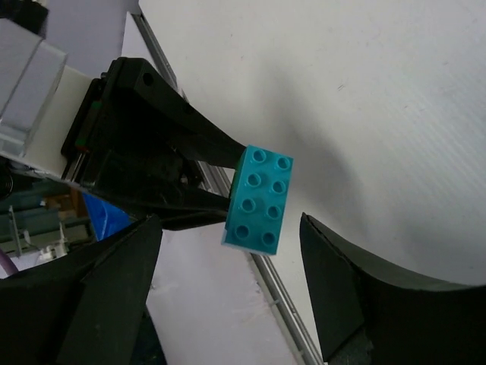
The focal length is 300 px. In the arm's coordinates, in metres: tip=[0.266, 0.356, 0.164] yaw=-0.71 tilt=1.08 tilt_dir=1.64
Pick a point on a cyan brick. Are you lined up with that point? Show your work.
Cyan brick: pixel (262, 198)
Spot straight below the gripper: (381, 185)
Offset right in the picture ≈ -0.016 m
Offset up in the picture ≈ 0.003 m
Picture right, in the arm's axes = (cos(yaw), sin(yaw)) = (cos(-0.71), sin(-0.71)) = (0.758, -0.652)
Picture up, in the arm's axes = (-sin(yaw), cos(yaw)) = (0.652, 0.758)
Move = offset right × picture right + offset up × picture up = -0.016 × (0.758, -0.652) + 0.003 × (0.652, 0.758) = (-0.010, 0.013) m
New position = tip + move = (0.266, 0.356) + (-0.010, 0.013) = (0.256, 0.369) m
Distance to move = √((-0.010)² + 0.013²) = 0.016 m
Lined up (within 0.02 m)? 0.016 < 0.02, so yes
